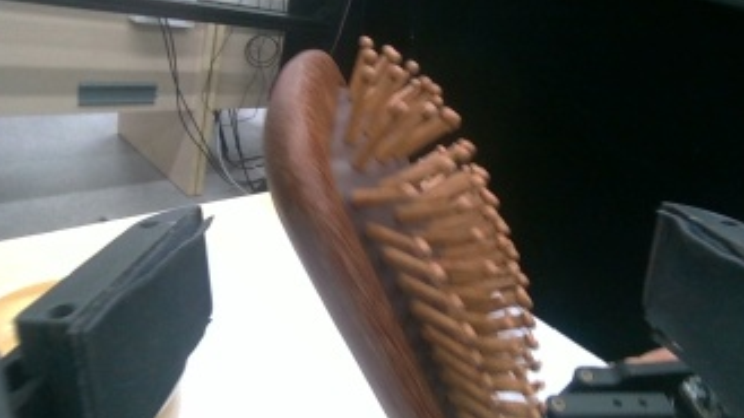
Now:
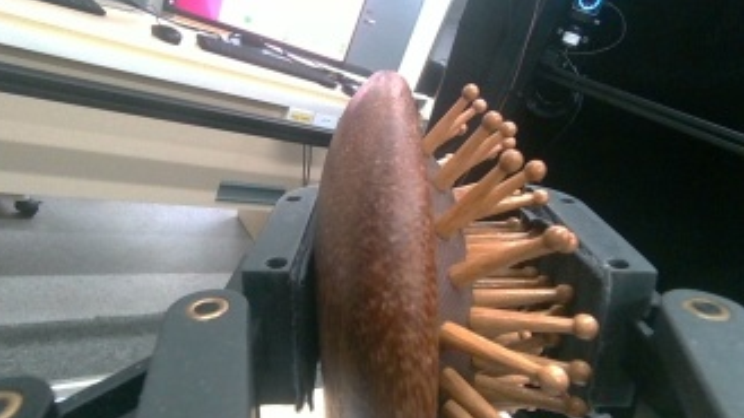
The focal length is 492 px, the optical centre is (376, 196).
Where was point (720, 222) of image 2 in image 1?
[568, 40]
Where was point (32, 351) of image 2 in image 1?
out of view
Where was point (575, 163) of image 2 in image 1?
[441, 12]
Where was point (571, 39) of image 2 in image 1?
out of view
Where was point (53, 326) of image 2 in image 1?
out of view
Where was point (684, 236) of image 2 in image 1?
[540, 60]
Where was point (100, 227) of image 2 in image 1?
out of view
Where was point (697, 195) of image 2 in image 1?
[547, 18]
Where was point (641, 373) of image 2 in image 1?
on the gripper
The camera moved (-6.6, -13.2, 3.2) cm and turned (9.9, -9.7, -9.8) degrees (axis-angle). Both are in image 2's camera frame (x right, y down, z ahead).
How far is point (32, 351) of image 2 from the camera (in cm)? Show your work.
In image 1: out of view, so can't triangulate
Estimated depth ~ 116.3 cm
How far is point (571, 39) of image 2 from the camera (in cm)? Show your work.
In image 1: out of view, so can't triangulate
Estimated depth ~ 133.4 cm
